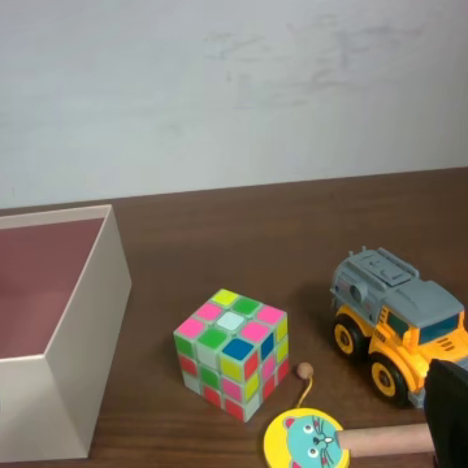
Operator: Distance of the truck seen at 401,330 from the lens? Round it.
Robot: 26 cm
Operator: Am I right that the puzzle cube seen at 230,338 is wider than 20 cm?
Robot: Nope
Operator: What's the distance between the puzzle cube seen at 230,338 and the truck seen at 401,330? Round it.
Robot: 11 cm
